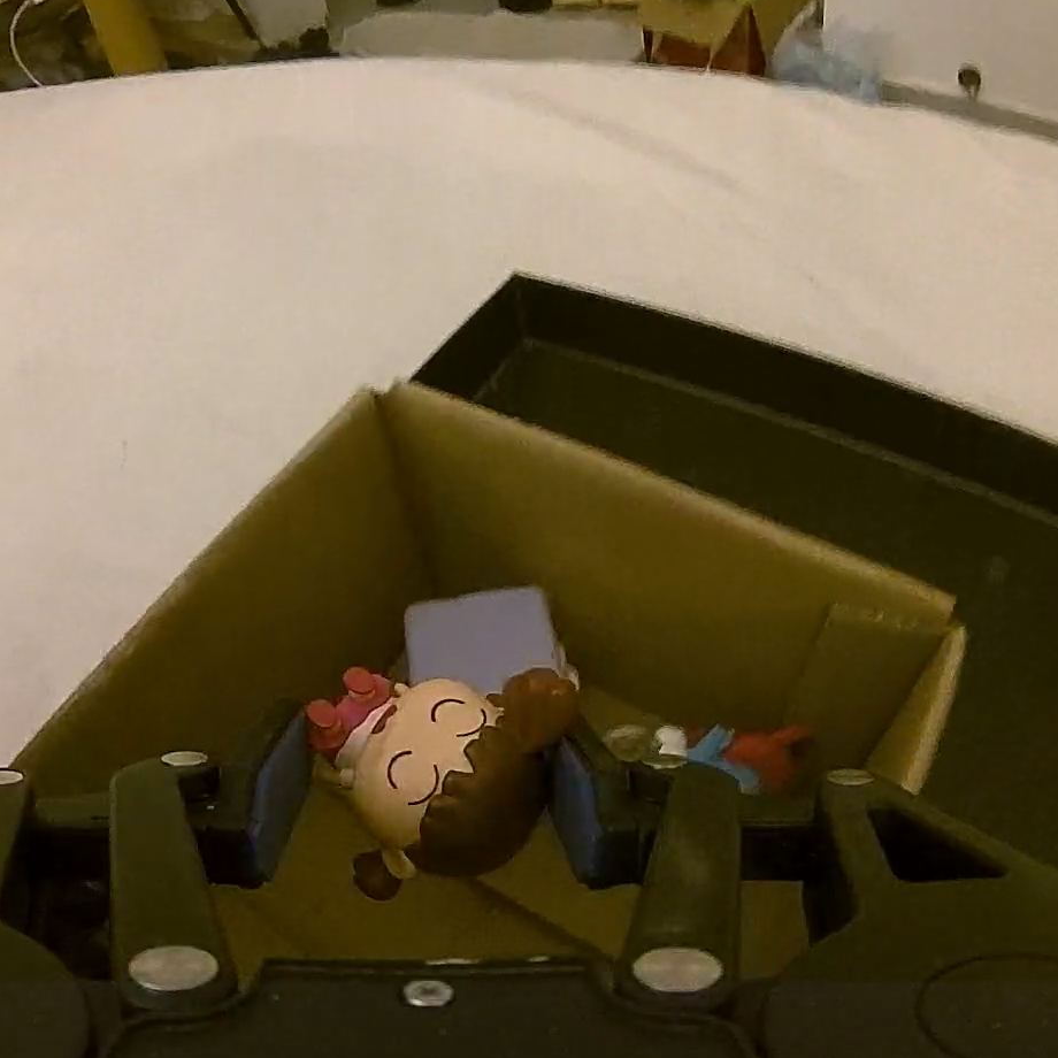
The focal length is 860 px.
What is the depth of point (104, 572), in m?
0.33
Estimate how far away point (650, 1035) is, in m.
0.05
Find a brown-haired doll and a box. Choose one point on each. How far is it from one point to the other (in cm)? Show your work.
Brown-haired doll: pixel (445, 782), depth ≈ 11.4 cm
Box: pixel (694, 611), depth ≈ 19.5 cm
Difference in the image plane ≈ 6.2 cm
Depth difference = 19.5 − 11.4 = 8.1 cm
Total distance = √(difference in the image plane² + depth difference²) = √(6.2² + 8.1²) = 10.2 cm
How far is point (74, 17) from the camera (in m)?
1.15
